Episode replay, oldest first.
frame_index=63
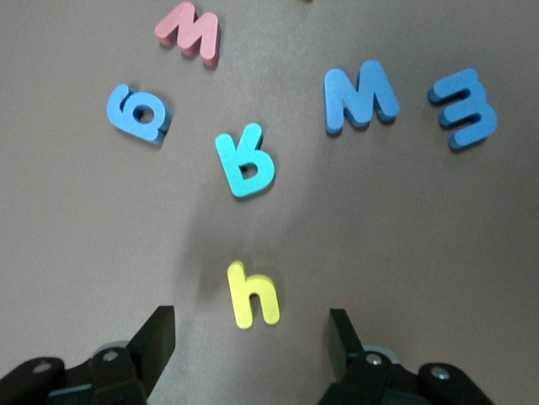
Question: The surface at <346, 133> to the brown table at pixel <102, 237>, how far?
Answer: 14.6 centimeters

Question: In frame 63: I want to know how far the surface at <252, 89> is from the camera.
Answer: 17.9 centimeters

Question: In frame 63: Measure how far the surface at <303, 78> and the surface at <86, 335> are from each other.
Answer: 18.6 centimeters

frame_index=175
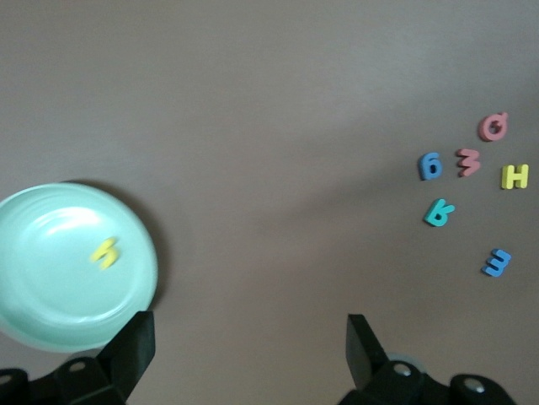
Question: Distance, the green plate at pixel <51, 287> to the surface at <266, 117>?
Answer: 33.3 centimeters

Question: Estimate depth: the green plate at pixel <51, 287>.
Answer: 39.3 centimeters

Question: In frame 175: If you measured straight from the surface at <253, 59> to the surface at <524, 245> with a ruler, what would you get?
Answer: 44.4 centimeters

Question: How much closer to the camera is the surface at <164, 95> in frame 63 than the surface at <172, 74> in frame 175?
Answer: 19.2 centimeters

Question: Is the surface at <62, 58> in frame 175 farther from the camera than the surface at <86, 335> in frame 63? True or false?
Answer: true

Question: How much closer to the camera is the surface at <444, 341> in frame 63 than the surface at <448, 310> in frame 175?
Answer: 28.5 centimeters

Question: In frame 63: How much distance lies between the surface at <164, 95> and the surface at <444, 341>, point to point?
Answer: 20.2 centimeters

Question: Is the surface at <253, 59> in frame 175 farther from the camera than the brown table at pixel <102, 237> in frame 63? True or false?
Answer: true

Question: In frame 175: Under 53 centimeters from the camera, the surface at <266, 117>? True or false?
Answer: true

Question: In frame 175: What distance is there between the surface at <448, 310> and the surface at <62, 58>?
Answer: 58.1 centimeters

